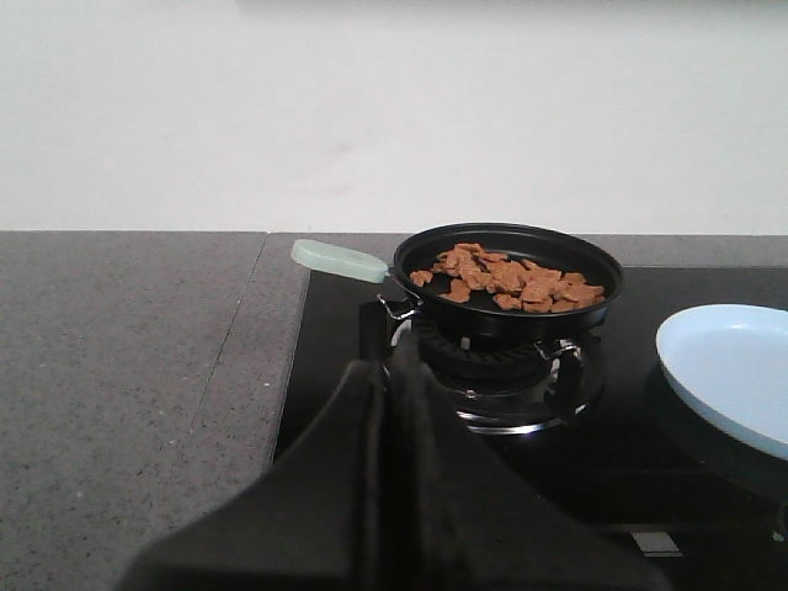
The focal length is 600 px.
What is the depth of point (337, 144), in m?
0.674
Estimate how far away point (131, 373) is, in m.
0.462
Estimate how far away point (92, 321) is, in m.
0.527
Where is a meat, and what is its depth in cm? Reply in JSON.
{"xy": [526, 286], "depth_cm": 43.6}
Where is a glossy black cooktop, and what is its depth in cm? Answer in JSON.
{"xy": [644, 473], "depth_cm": 37.6}
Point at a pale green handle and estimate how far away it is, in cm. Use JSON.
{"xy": [324, 257], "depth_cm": 37.4}
